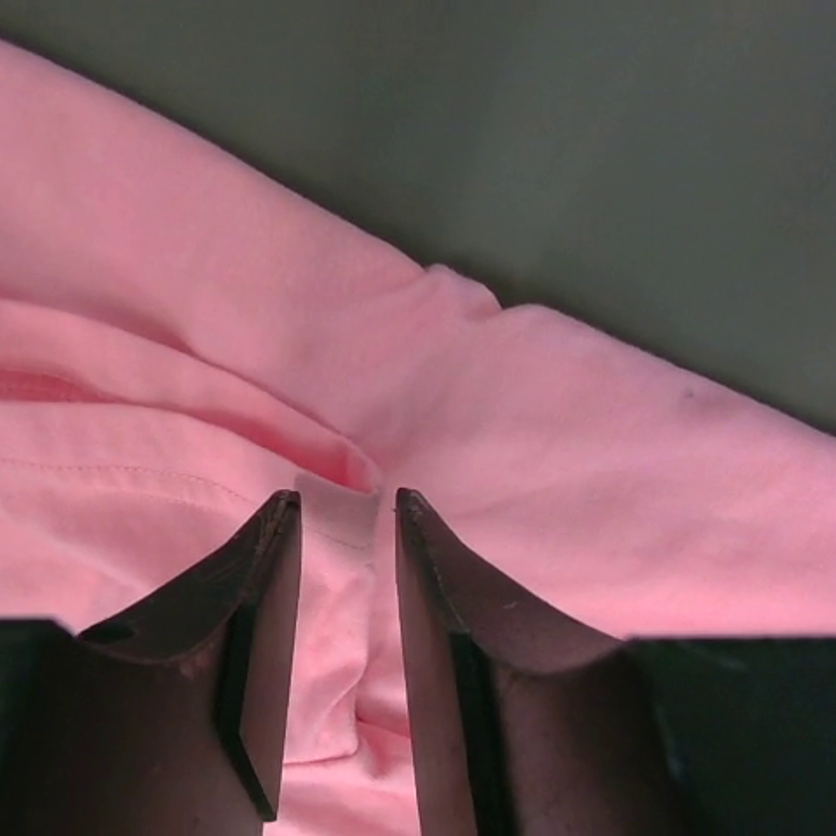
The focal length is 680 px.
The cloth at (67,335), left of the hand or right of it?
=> left
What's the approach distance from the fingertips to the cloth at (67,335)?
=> about 3.2 centimetres
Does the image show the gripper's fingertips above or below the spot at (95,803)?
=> above
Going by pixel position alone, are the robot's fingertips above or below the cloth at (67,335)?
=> below
